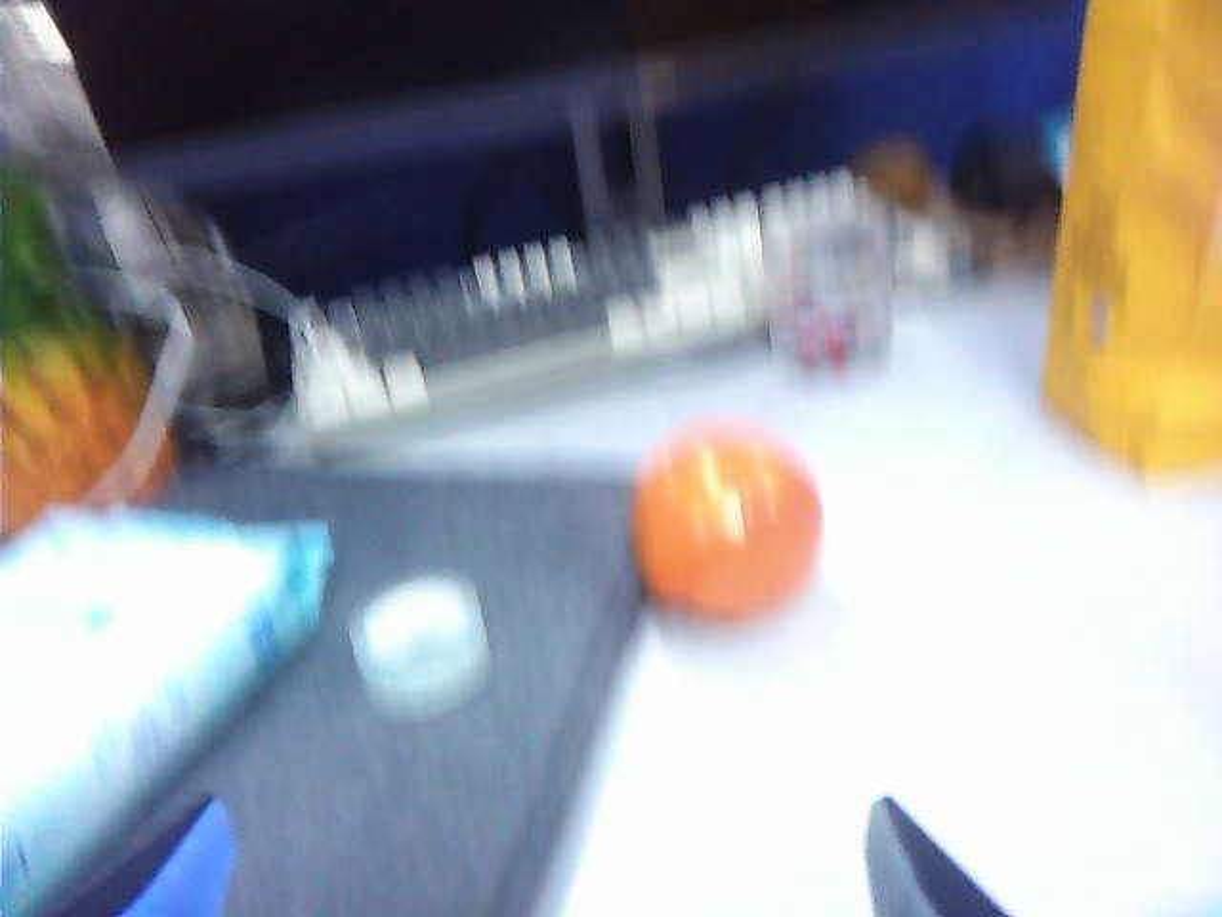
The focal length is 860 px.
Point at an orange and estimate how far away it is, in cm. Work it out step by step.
Location: (728, 524)
Opposite edges: (727, 428), (727, 618)
Size in pixels = 618 - 428 = 190 px
Real size ~ 7.2 cm
Depth = focal length * real size / size in pixels = 860 * 7.2 / 190 = 32.6 cm
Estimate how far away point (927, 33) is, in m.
0.579
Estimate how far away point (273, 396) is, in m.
0.560
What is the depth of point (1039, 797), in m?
0.260
